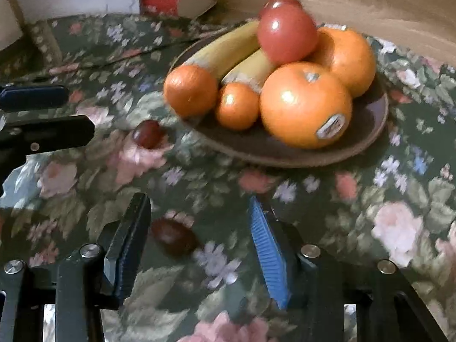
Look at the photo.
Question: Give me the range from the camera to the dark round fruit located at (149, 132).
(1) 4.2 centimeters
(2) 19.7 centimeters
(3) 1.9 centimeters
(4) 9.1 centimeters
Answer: 2

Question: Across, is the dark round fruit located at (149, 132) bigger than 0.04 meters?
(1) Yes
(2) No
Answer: 2

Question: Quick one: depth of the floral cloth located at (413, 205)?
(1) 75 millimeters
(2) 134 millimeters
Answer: 2

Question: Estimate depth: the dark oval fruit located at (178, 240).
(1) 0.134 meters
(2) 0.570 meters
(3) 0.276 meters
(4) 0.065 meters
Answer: 1

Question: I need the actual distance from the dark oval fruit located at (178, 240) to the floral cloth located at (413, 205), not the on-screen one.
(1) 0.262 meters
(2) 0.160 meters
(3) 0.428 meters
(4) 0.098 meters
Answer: 2

